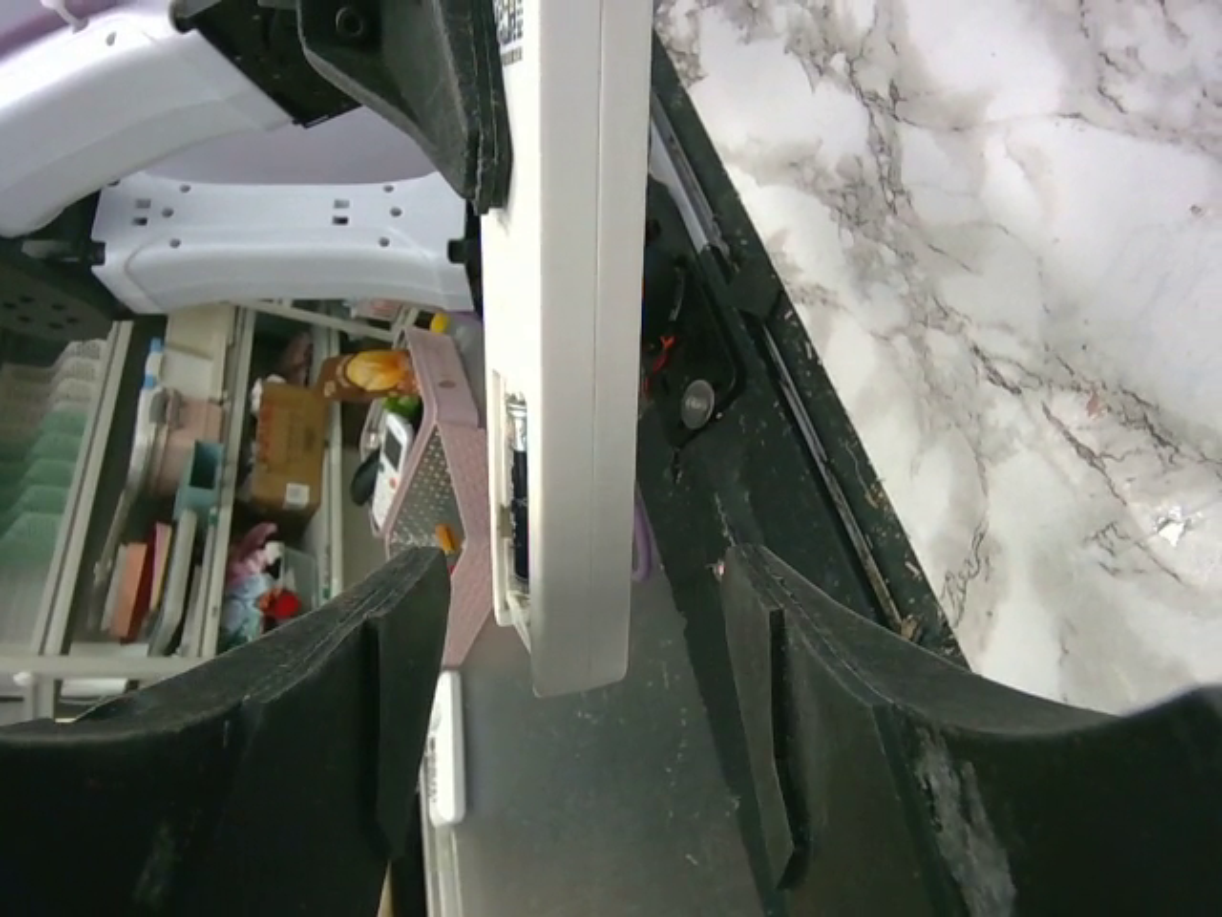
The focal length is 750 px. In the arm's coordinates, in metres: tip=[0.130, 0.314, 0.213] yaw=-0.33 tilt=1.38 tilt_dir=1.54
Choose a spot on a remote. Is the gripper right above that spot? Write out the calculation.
Remote: at (569, 344)
Spot straight below the gripper: (1092, 625)
Error right in the image ≈ 0.032 m (as if seen from straight overhead; perspective puts the point's pixel left of the landing spot)
Error up in the image ≈ 0.027 m
Image right, in the arm's axes = (cos(yaw), sin(yaw)) = (cos(-0.33), sin(-0.33)) = (0.946, -0.324)
Image up, in the arm's axes = (-sin(yaw), cos(yaw)) = (0.324, 0.946)
Move = error right × image right + error up × image up = 0.032 × (0.946, -0.324) + 0.027 × (0.324, 0.946) = (0.039, 0.015) m
New position = tip + move = (0.130, 0.314) + (0.039, 0.015) = (0.169, 0.329) m
Length of the move = √(0.039² + 0.015²) = 0.042 m
Lined up (within 0.02 m)? 0.042 ≥ 0.02, so no
